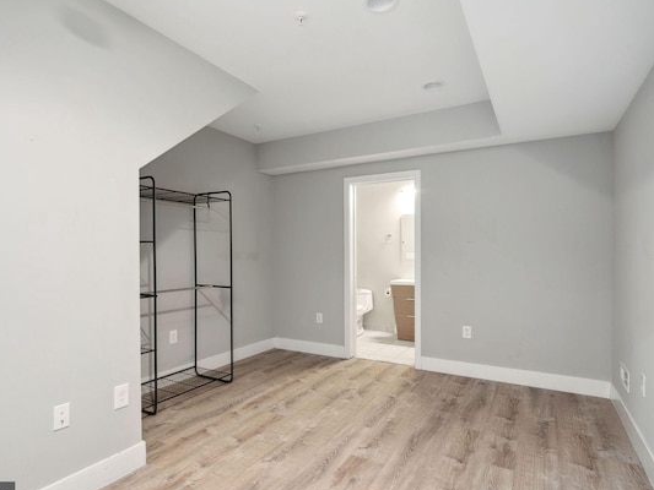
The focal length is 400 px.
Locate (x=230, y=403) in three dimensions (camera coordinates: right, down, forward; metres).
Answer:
(-0.75, 1.23, 3.08)

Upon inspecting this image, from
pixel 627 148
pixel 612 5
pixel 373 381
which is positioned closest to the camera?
pixel 612 5

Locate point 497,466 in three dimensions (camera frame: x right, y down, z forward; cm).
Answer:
(94, 122, 221)

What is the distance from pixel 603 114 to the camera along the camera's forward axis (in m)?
2.81

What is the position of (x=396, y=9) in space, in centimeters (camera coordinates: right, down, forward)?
(36, -121, 208)

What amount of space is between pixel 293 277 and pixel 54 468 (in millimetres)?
3097

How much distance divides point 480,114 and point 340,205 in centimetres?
167

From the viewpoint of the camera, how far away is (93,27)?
1.96 m

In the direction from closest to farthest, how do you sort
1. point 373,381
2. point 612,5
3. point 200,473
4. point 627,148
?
point 612,5 → point 200,473 → point 627,148 → point 373,381

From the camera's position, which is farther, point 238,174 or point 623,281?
point 238,174

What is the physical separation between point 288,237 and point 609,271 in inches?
122

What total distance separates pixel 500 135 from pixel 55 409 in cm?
345

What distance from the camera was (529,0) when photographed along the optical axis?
155 cm

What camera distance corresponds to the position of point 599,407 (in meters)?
3.01

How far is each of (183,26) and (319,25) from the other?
74 centimetres

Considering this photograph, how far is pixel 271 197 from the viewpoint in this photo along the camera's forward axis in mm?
4818

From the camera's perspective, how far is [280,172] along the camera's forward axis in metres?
4.63

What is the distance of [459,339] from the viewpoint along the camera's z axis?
3.79 meters

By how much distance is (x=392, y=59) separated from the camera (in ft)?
8.56

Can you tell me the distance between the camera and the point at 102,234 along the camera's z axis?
6.61 ft

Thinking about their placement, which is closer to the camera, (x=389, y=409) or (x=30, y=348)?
(x=30, y=348)

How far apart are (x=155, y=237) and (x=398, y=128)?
2.35 m
